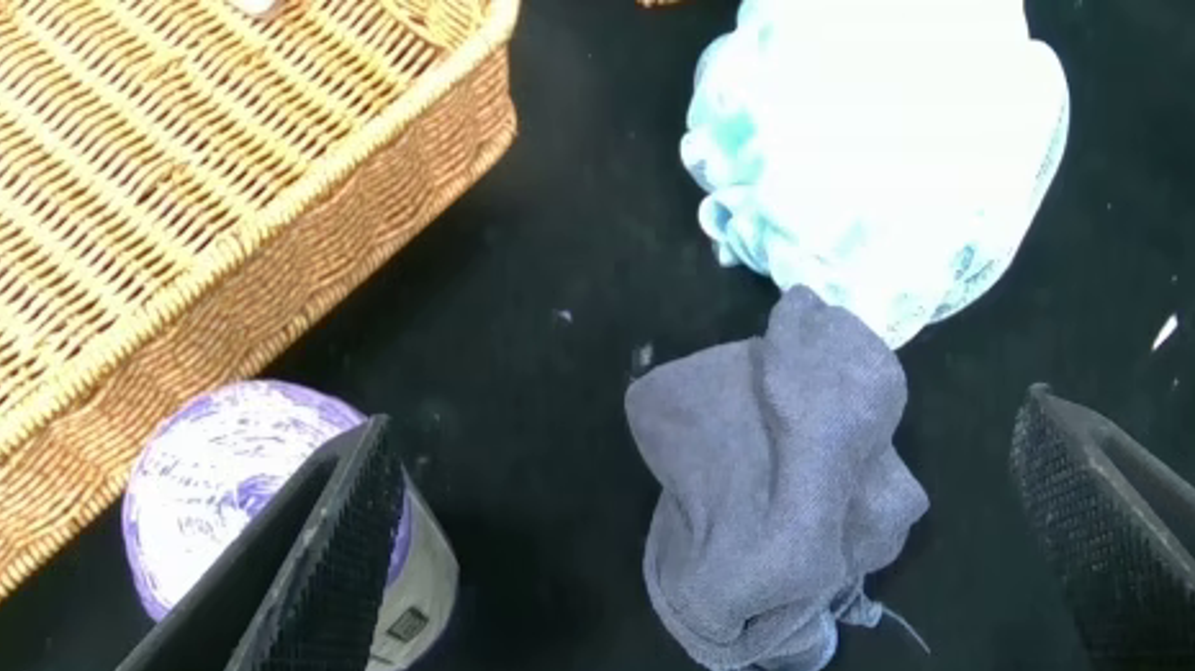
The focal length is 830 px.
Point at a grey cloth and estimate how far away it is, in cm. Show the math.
Location: (767, 415)
Edge pixels: (654, 515), (907, 468)
Span in the image = sqrt((907 - 654)^2 + (515 - 468)^2) = 257 px
Actual span ≈ 8.7 cm
Distance = focal length * actual span / span in the image = 830 * 8.7 / 257 = 28.1 cm
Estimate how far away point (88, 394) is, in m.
0.242
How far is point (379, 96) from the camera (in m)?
0.336
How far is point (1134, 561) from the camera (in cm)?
9.1
